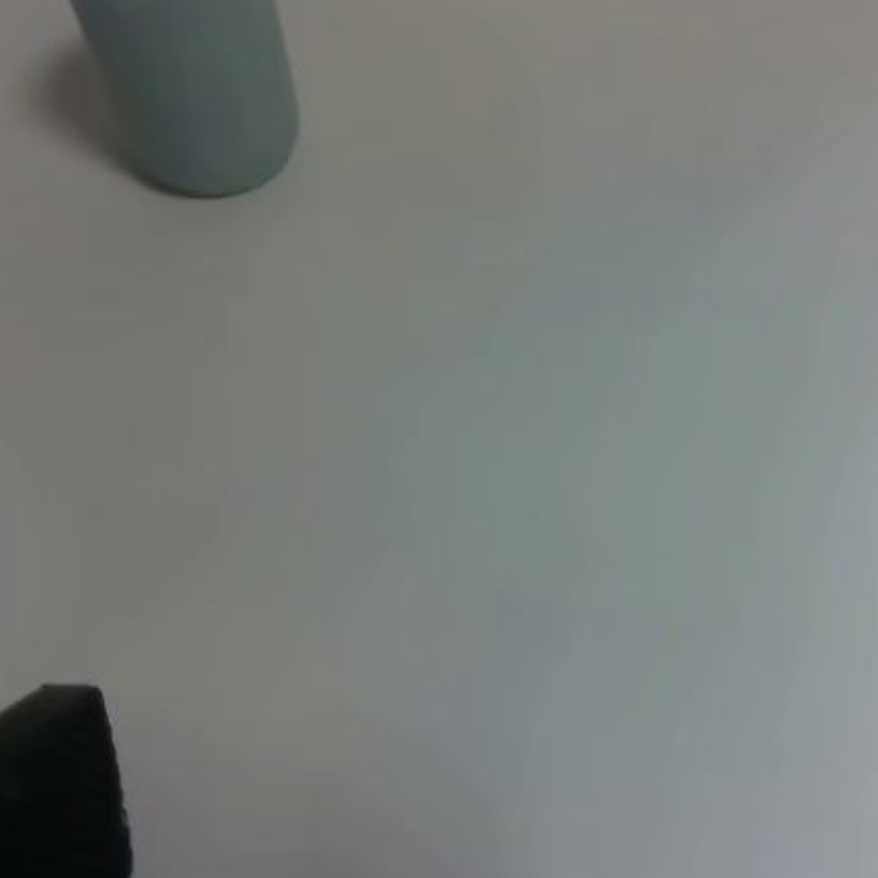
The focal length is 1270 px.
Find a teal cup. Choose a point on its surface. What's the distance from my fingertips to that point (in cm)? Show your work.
Where the fingertips would meet: pixel (653, 789), depth ≈ 12.0 cm
Teal cup: pixel (185, 40), depth ≈ 40.9 cm
Forward = object depth − fingertip depth = 40.9 − 12.0 = 28.9 cm
Right of the fingertips ≈ -14.3 cm
Down from the fingertips ≈ -16.7 cm
Distance = √(forward² + right² + down²) = √(28.9² + (-14.3)² + (-16.7)²) = 36.3 cm
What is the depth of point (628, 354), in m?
0.43
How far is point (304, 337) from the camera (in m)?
0.43
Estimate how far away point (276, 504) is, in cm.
37.8
